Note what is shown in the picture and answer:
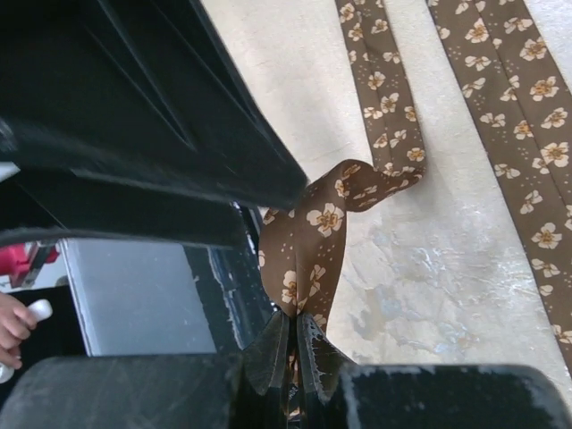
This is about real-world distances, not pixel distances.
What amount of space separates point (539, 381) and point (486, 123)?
200mm

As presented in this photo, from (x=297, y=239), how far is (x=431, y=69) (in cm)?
14.9

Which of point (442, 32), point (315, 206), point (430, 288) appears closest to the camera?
point (315, 206)

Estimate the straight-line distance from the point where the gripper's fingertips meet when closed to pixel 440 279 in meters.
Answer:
0.125

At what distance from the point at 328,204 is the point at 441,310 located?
13.6cm

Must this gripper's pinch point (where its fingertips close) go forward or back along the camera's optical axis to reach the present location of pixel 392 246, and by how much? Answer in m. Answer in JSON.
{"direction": "forward", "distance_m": 0.108}

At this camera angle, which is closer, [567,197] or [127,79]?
[127,79]

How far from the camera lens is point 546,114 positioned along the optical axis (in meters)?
0.180

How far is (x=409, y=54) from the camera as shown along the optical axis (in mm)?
230

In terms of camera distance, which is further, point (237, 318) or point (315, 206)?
point (237, 318)

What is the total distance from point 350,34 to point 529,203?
0.155 metres

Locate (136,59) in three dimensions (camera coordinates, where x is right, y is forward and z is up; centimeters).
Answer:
(-3.8, 10.0, 3.9)

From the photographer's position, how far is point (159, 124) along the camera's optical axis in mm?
105

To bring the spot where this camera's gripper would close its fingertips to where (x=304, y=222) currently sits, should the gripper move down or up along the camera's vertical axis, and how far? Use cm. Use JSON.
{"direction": "up", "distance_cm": 3.5}

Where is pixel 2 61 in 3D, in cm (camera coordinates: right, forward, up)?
(-6.5, 9.0, 3.5)

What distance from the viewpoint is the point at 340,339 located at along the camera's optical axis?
0.972 ft

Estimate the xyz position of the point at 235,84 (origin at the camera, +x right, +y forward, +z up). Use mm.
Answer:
(-15, 114, 38)

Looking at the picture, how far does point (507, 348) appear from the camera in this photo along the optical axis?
207 mm

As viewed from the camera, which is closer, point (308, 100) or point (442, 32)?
point (442, 32)

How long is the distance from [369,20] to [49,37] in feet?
0.667

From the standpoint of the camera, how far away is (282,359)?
0.317 ft

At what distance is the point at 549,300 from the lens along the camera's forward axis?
0.185 m

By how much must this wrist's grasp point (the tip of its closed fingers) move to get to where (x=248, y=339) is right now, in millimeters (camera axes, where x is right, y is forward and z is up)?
(-39, 227, -82)

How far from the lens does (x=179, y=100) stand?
10.8 cm

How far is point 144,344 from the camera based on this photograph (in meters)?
0.550

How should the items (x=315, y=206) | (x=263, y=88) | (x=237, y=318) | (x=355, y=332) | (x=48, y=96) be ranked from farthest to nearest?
(x=237, y=318) > (x=263, y=88) > (x=355, y=332) > (x=315, y=206) > (x=48, y=96)

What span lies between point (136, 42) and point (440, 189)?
0.595 feet
